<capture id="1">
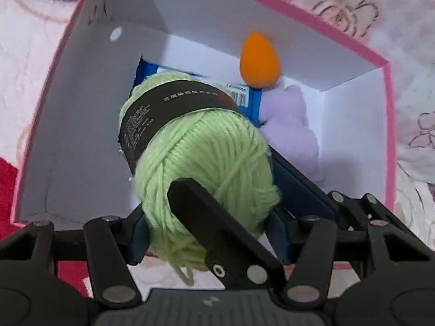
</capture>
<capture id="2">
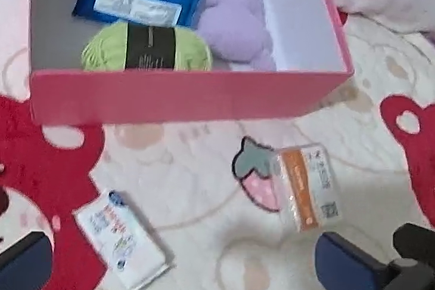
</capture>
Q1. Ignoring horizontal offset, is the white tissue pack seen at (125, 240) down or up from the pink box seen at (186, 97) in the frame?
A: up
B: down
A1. B

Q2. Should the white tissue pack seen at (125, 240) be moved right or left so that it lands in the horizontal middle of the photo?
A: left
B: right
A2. B

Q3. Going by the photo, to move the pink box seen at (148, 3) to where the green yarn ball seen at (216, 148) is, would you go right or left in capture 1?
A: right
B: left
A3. A

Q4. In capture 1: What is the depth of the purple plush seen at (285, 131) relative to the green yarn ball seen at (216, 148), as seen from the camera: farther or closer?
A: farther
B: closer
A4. A

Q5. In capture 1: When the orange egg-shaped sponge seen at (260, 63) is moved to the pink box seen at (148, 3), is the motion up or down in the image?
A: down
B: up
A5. B

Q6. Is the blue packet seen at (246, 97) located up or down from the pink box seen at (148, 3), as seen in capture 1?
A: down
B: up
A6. A

